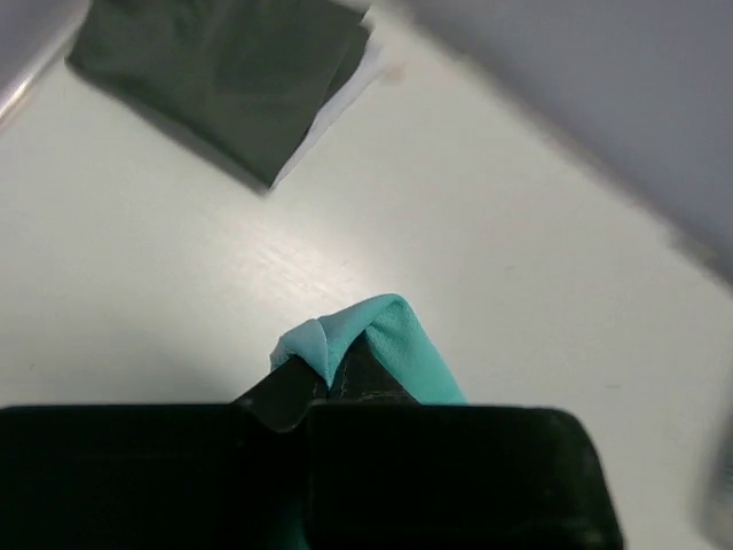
[request] Is the surface at (324, 372) less than 2in away from where the picture was taken?
[reply] No
[request] Depth of the surface at (252, 240) from the viewer in inches?
[reply] 17.9in
[request] Work out how far the surface at (170, 309) is from the camera's viewpoint. Answer in inches.
[reply] 16.8in
[request] Out of the surface at (496, 335) and the surface at (166, 142), which is closer in?
[reply] The surface at (166, 142)
[request] how far away is the surface at (61, 246) from the camera in this shot
Answer in inches.
[reply] 16.0in
